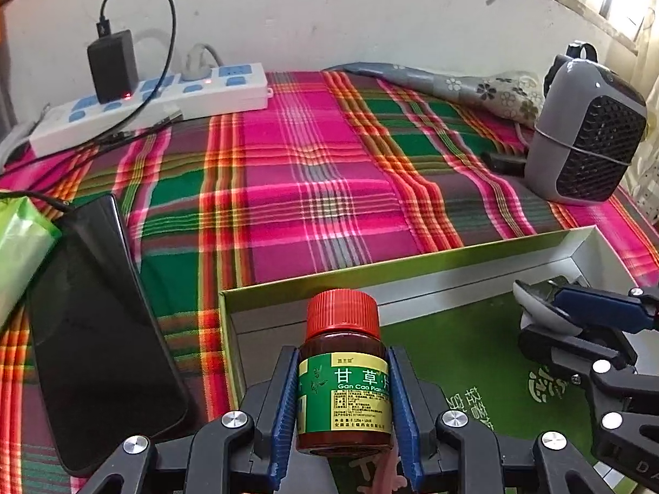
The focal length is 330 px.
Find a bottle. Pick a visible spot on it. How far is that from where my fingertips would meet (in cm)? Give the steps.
Where the fingertips would meet: pixel (339, 356), depth ≈ 13.1 cm
Bottle: pixel (346, 413), depth ≈ 8.9 cm
Forward = object depth − fingertip depth = 8.9 − 13.1 = -4.2 cm
Right of the fingertips ≈ 0.2 cm
Down from the fingertips ≈ 0.6 cm
Total distance = √(forward² + right² + down²) = √((-4.2)² + 0.2² + 0.6²) = 4.2 cm
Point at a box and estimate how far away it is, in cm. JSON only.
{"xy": [454, 295], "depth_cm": 17.1}
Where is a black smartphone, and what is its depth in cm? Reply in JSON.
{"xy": [108, 376], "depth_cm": 11.5}
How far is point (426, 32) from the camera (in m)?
0.35
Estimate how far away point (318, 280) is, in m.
0.13
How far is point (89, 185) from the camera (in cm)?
19.6
